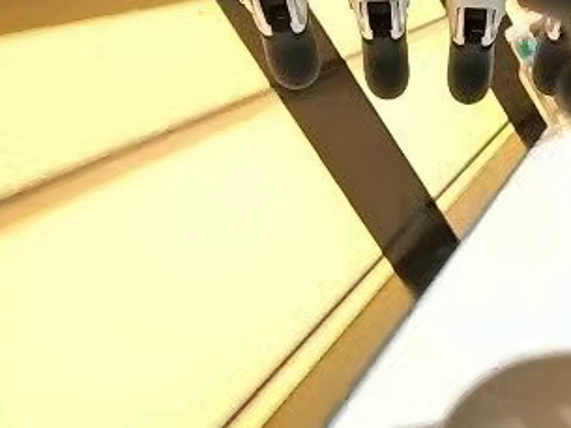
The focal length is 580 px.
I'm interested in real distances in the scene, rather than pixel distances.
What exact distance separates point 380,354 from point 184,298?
21.5 centimetres

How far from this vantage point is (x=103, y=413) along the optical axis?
1.717ft

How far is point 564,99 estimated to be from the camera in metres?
0.069

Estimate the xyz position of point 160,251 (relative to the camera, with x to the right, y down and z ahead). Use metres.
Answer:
(-0.116, 0.036, 0.615)

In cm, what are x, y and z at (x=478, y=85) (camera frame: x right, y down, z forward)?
(6.2, -4.2, 18.2)

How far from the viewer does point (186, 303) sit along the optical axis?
1.998 ft

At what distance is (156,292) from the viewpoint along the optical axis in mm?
593

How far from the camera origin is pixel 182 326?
59.7cm

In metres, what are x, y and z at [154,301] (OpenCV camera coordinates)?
(-0.115, 0.081, 0.588)

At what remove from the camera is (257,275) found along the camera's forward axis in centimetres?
67.5

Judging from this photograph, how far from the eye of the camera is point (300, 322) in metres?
0.692

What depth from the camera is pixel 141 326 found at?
1.877 ft

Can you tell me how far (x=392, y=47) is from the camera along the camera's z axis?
181 millimetres
